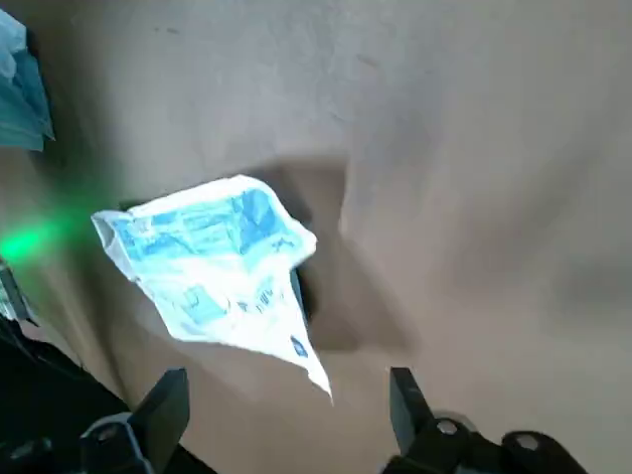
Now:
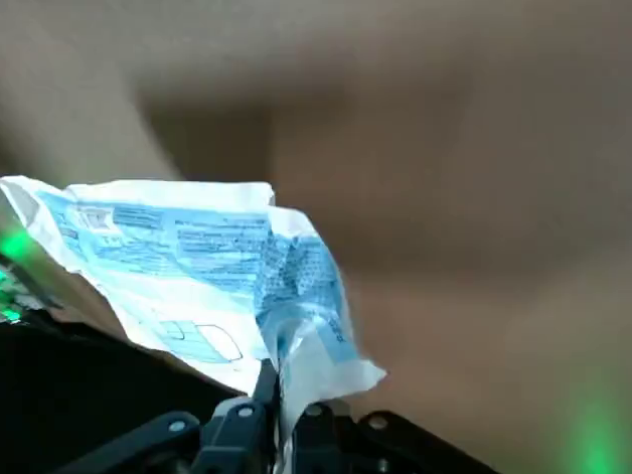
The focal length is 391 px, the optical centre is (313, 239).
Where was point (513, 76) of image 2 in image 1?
[564, 176]
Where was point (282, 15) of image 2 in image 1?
[381, 97]
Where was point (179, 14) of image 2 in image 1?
[291, 80]
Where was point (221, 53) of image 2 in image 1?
[318, 116]
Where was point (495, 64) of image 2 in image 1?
[551, 164]
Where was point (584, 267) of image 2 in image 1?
[603, 349]
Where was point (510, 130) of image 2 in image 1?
[555, 218]
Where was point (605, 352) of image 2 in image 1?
[614, 440]
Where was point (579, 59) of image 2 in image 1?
[619, 172]
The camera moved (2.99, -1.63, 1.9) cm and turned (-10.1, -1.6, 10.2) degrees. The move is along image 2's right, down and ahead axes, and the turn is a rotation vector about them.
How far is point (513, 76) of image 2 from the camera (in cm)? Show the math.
Same point in image 1: (564, 176)
Lens distortion: small
Corrected for the turn = (564, 176) rotated by (10.1, 1.6, -10.2) degrees = (572, 52)
Disparity in x = 572 - 513 = 59 px
Pixels from centre = 572 - 313 = 259 px
Depth = (focal length * move right - pixels from centre * move ahead) / disparity = (391 * 2.99 - 259 * 1.9) / 59 = (1169.09 - 492.1) / 59 = 676.99 / 59 = 11.5 cm
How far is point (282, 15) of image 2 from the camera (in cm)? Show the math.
Same point in image 1: (381, 97)
Lens distortion: small
Corrected for the turn = (381, 97) rotated by (10.1, 1.6, -10.2) degrees = (364, 0)
Disparity in x = 364 - 282 = 82 px
Pixels from centre = 364 - 313 = 51 px
Depth = (focal length * move right - pixels from centre * move ahead) / disparity = (391 * 2.99 - 51 * 1.9) / 82 = (1169.09 - 96.9) / 82 = 1072.19 / 82 = 13.1 cm
